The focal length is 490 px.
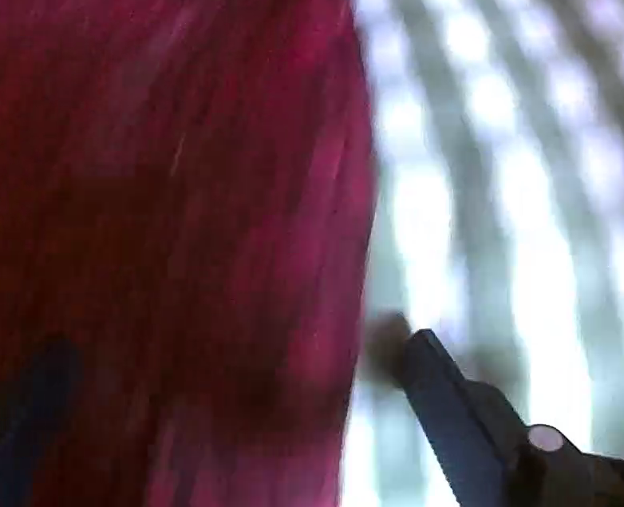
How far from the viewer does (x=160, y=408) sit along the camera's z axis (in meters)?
0.122

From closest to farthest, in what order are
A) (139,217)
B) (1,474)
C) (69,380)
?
(1,474), (69,380), (139,217)

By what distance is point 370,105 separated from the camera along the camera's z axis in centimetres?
14.7

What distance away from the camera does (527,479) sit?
0.075 m

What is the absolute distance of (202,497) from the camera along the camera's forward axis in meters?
0.114

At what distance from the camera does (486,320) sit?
11.7 cm

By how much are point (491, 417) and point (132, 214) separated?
4.55 inches

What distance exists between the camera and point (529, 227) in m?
0.123

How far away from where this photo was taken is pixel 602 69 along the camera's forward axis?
0.442 feet

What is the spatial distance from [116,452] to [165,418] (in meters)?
0.017

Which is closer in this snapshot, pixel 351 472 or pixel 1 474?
pixel 1 474

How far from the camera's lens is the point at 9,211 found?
15.8cm

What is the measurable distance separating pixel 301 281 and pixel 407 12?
10.2 centimetres

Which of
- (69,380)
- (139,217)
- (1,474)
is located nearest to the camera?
(1,474)

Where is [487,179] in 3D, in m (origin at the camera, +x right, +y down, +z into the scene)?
(0.048, -0.019, 0.130)

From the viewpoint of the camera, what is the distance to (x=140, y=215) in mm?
147

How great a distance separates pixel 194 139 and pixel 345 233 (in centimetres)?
5.9

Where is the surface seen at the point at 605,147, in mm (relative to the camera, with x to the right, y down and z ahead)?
(86, -29, 126)

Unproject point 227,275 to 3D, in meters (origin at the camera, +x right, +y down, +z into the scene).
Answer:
(-0.023, 0.006, 0.134)

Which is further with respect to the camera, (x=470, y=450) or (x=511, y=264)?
(x=511, y=264)

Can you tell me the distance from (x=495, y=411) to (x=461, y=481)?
1.5 cm

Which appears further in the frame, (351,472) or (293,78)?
(293,78)
